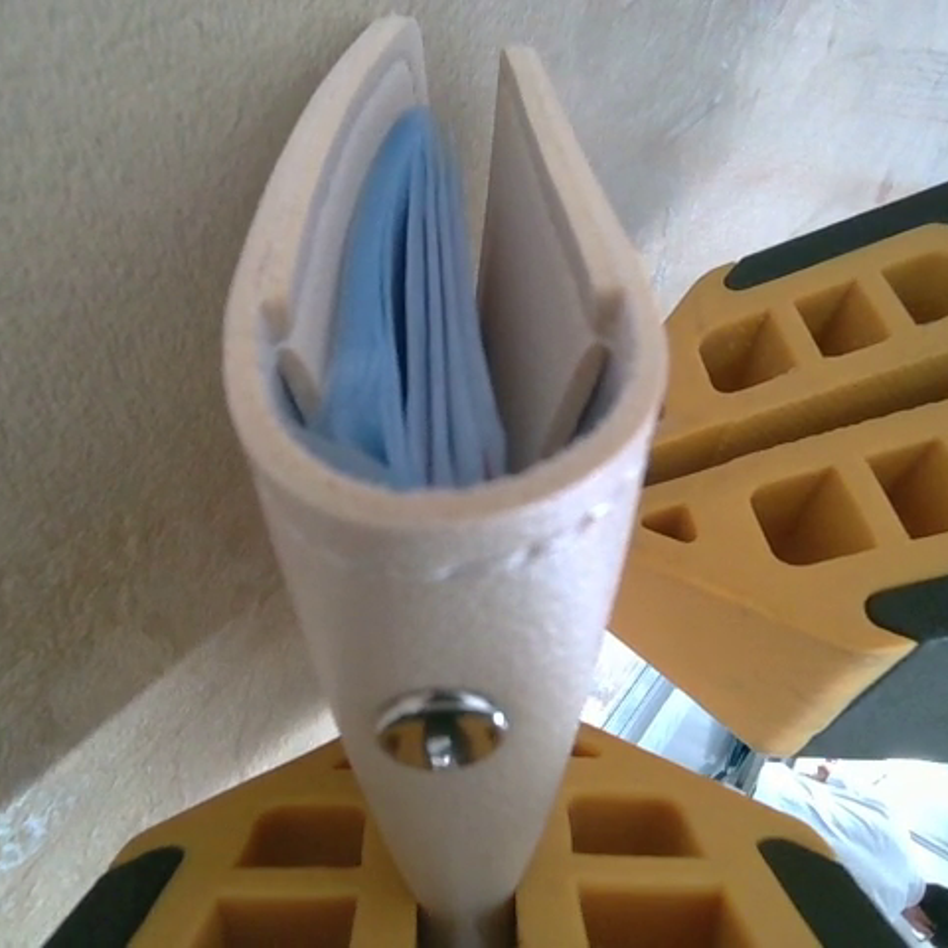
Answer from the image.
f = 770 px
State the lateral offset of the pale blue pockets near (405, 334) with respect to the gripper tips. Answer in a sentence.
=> Centering the tool tip on the pale blue pockets near (405, 334) calls for a sideways translation of 0.5 cm left.
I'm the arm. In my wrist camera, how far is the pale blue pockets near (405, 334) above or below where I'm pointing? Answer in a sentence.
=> The vertical component of the pale blue pockets near (405, 334)'s offset from the gripper axis, in the wrist image, is 5.4 cm up.
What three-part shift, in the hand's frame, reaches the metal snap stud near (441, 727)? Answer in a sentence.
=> For the tool tip to get to the metal snap stud near (441, 727), move it 0.1 cm left, 3.9 cm up and 3.5 cm back.
